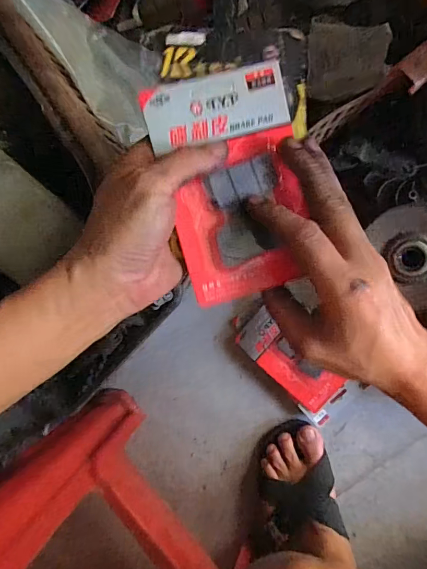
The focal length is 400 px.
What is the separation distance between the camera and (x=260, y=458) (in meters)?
0.59

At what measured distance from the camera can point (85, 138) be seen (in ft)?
1.10

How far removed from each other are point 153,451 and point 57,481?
0.23 meters

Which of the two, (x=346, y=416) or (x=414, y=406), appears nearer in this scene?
(x=414, y=406)

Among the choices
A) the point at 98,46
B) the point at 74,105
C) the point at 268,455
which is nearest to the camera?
the point at 74,105

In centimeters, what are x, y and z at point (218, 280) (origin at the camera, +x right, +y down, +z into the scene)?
(0.4, -0.3, 29.5)

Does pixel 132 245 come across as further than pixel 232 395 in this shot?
No

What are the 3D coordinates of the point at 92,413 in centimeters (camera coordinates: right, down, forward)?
(-17.6, 18.7, 58.5)

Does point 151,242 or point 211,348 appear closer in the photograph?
point 151,242

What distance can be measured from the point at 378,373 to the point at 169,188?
7.45 inches

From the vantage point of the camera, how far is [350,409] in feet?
1.92

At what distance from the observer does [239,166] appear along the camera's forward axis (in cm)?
28.4

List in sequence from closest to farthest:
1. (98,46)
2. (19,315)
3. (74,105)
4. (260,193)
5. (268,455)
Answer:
(19,315), (260,193), (74,105), (98,46), (268,455)

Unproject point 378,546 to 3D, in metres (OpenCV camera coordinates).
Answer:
(0.235, 0.372, 0.573)

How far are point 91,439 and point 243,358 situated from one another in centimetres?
23.7

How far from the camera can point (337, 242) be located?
26.7 centimetres

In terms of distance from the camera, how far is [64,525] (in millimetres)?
701

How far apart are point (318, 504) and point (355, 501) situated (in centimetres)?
7.8

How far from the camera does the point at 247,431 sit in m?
0.61

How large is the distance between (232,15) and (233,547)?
668 millimetres

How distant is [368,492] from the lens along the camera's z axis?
0.58 m

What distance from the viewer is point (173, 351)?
63.7 cm

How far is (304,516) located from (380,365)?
36.7 cm
